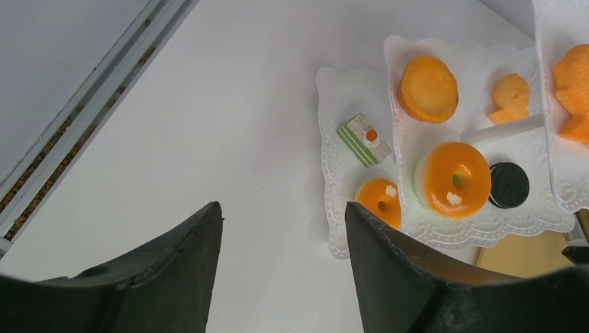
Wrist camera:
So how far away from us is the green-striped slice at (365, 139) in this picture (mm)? The camera sees the green-striped slice at (365, 139) at a depth of 401 millimeters.
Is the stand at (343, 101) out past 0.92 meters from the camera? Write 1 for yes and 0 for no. 0
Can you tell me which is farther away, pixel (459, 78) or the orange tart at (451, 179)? Of pixel (459, 78) and the orange tart at (451, 179), the one sitting further away is pixel (459, 78).
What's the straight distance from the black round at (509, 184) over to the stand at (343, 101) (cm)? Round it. The distance from the black round at (509, 184) to the stand at (343, 101) is 21 centimeters.
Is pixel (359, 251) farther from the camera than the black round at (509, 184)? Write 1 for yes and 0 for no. 0
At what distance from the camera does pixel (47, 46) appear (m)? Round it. The range from the camera to pixel (47, 46) is 0.32 meters.
